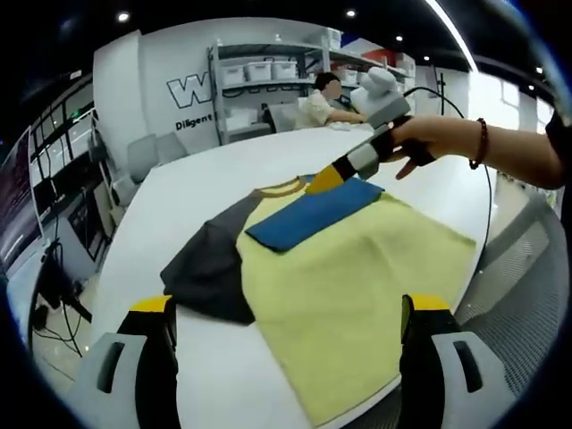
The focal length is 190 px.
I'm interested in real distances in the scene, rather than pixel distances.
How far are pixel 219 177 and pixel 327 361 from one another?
56.9cm

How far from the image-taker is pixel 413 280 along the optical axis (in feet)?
0.675

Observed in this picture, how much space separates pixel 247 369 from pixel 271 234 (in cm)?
20.9

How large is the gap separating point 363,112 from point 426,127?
86 millimetres

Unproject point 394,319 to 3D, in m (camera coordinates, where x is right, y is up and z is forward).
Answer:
(0.118, -0.119, 0.167)

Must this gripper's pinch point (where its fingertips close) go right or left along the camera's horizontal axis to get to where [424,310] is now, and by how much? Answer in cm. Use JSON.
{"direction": "right", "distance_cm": 7.4}

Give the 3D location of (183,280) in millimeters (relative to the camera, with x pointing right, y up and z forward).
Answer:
(-142, -87, 213)

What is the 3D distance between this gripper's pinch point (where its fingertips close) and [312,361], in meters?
0.098

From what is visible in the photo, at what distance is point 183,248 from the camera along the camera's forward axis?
26.9cm

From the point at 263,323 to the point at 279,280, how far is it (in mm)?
63

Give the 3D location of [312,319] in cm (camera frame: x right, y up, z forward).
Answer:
(2.4, -11.5, 18.5)

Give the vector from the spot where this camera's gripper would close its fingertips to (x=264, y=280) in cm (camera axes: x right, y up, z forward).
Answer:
(-3.0, -3.4, 11.0)

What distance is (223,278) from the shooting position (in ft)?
0.770

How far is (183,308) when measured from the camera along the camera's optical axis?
19.8 cm

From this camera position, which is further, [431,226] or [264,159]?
[264,159]

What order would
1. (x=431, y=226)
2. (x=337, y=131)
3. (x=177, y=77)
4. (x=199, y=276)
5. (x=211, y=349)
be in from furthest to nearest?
(x=177, y=77) > (x=337, y=131) > (x=431, y=226) > (x=199, y=276) > (x=211, y=349)

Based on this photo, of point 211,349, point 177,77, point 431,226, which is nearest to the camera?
point 211,349

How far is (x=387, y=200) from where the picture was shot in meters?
0.375

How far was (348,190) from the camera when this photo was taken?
411 mm

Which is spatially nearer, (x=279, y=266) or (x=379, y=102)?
(x=379, y=102)

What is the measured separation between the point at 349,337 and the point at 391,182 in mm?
413

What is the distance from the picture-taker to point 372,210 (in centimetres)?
34.8

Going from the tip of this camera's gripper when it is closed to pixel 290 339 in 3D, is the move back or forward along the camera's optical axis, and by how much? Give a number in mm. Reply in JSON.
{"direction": "forward", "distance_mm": 43}

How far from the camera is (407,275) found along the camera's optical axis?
21.4cm

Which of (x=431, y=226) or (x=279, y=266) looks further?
(x=431, y=226)

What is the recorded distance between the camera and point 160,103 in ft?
5.686

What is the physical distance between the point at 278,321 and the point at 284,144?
815 mm
